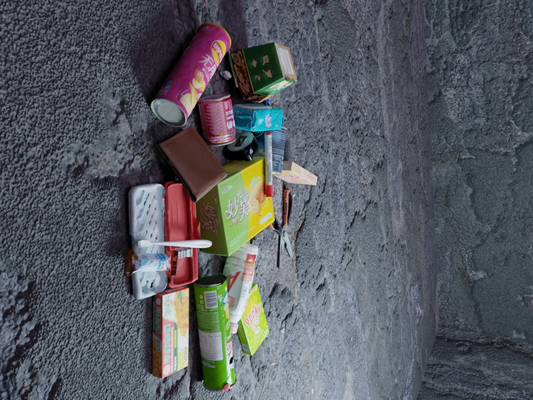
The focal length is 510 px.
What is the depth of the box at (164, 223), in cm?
92.4
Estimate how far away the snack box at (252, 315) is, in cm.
120.9
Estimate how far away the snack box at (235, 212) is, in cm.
109.0
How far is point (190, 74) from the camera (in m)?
0.902
